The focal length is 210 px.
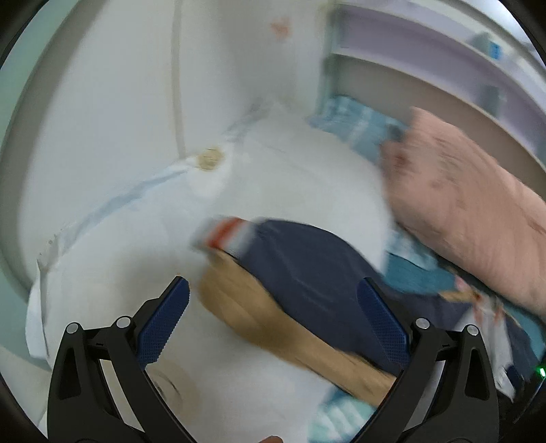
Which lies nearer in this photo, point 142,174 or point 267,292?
point 267,292

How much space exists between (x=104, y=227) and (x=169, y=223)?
0.092m

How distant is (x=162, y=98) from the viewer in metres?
0.226

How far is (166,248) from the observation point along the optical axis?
20.5 centimetres

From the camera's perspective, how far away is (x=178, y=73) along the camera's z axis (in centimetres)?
22.2

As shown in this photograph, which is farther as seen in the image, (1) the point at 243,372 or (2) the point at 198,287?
(2) the point at 198,287

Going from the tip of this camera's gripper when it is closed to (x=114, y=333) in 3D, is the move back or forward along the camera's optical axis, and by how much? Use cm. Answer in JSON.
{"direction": "back", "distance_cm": 7.5}

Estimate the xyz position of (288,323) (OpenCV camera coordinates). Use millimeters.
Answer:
(13, 85, 157)

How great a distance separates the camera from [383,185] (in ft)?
1.197

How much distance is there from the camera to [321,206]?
306mm

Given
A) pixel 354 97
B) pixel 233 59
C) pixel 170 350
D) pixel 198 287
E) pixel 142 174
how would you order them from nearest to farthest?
1. pixel 170 350
2. pixel 198 287
3. pixel 142 174
4. pixel 233 59
5. pixel 354 97

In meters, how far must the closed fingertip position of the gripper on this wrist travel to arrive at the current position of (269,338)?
0.069

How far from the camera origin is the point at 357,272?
0.747 ft

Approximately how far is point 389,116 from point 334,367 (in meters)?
0.985

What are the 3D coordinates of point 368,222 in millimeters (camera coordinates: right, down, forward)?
(152, 3, 307)

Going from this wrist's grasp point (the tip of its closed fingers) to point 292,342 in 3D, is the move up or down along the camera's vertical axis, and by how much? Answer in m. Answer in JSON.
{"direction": "down", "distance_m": 0.066}

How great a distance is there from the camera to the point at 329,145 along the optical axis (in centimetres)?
40.1

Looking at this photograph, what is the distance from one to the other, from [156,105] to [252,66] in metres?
0.236

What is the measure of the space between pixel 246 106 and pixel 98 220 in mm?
357

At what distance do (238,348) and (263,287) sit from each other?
0.198 ft

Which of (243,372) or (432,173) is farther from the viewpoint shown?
(432,173)

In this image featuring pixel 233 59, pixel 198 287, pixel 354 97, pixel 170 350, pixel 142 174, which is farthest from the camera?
pixel 354 97

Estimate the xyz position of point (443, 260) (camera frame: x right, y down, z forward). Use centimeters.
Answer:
(39.9, 9.5, 36.0)

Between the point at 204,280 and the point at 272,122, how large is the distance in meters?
0.362

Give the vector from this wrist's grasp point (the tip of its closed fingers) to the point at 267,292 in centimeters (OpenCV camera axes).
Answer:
(-0.4, 2.4, 3.3)

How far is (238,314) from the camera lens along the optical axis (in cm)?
16.1

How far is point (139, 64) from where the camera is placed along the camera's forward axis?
0.539ft
